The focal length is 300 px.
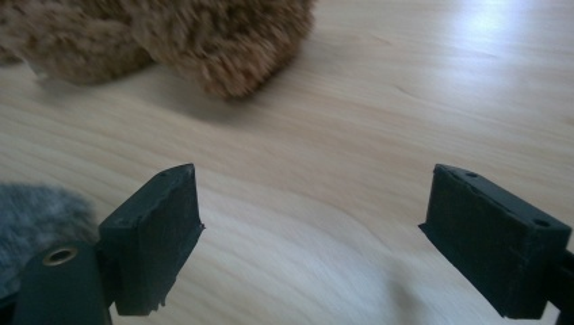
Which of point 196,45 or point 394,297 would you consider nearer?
point 394,297

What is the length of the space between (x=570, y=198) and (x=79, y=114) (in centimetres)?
29.6

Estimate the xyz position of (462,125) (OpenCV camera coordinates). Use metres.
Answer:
(0.099, -0.021, 0.166)

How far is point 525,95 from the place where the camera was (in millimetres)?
173

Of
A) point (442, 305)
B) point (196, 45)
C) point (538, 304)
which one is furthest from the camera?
point (196, 45)

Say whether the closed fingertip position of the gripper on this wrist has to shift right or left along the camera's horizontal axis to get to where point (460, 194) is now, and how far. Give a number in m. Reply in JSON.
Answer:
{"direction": "right", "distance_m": 0.039}

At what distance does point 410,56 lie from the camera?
8.23 inches

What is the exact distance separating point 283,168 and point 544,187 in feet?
0.412

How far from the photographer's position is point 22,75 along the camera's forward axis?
258mm

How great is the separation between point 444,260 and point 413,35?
17.3cm

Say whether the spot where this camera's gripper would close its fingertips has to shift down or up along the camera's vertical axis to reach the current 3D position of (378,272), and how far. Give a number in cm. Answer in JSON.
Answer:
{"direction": "down", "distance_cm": 4.0}

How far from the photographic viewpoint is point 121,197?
0.536 feet

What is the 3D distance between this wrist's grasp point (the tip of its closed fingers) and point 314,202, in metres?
0.038

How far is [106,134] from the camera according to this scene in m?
0.196

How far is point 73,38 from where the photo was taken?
0.696 feet

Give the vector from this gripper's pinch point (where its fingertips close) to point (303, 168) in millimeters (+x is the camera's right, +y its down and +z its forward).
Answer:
(1, -3, 48)

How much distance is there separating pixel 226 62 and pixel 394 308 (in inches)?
5.99

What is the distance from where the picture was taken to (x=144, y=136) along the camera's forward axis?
0.627ft

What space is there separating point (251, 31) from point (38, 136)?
166 millimetres

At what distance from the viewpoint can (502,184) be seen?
0.459 feet

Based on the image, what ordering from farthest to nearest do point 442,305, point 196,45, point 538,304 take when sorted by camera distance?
1. point 196,45
2. point 442,305
3. point 538,304

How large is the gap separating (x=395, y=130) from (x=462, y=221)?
9.6 centimetres

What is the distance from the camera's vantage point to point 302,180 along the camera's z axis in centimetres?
15.6

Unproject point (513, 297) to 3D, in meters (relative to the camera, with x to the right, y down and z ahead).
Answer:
(0.051, 0.030, 0.065)

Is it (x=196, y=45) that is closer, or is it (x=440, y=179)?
(x=440, y=179)

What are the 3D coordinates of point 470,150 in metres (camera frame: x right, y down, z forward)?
(0.097, -0.006, 0.154)

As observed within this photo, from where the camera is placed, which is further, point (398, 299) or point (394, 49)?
point (394, 49)
